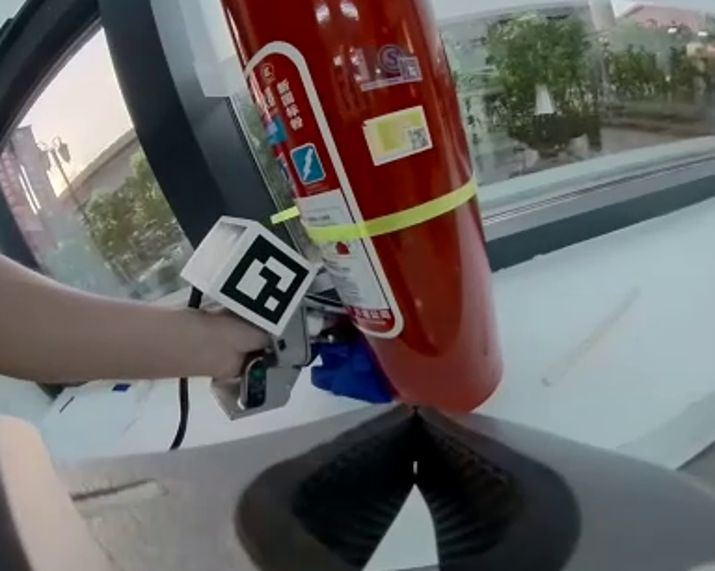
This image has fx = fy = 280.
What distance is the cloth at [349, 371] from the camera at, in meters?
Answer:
0.295
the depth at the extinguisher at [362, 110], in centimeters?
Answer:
12.0
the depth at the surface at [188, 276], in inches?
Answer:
8.4
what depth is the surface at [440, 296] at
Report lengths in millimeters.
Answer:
176
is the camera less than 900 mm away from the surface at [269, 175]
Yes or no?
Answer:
yes
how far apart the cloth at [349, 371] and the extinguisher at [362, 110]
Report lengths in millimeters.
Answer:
246
